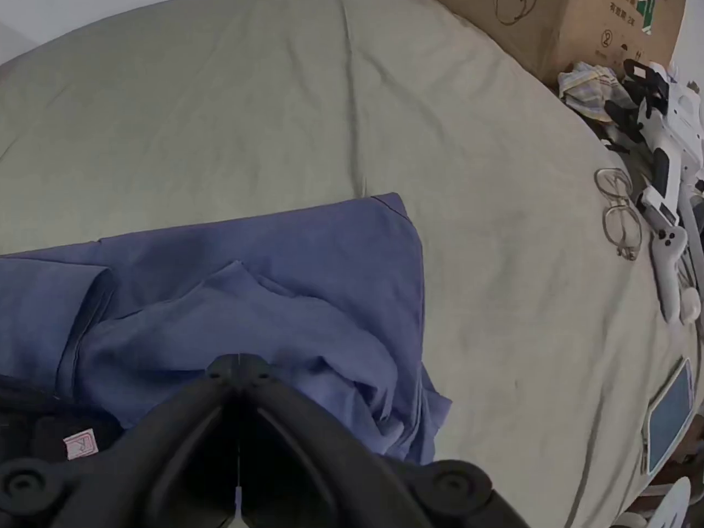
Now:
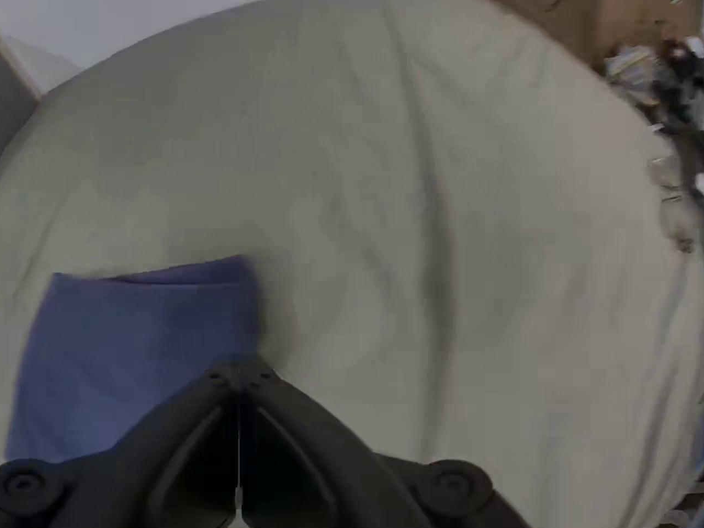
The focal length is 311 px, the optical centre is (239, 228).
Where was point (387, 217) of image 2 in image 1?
[307, 199]
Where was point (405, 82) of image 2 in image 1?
[346, 74]
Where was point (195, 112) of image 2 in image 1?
[133, 91]
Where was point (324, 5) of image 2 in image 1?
[281, 0]
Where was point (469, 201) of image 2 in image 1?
[397, 189]
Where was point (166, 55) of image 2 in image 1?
[118, 35]
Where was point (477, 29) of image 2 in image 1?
[430, 35]
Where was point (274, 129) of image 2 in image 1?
[207, 110]
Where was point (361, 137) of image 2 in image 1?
[292, 122]
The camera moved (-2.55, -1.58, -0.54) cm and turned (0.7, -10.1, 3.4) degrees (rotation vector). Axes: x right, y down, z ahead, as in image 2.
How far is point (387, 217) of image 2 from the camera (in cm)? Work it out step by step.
Match in image 1: (307, 199)
Lens distortion: too large to triangulate
Depth ≈ 23.8 cm
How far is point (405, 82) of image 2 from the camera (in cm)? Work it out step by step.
Match in image 1: (346, 74)
Lens distortion: too large to triangulate
Depth ≈ 33.1 cm
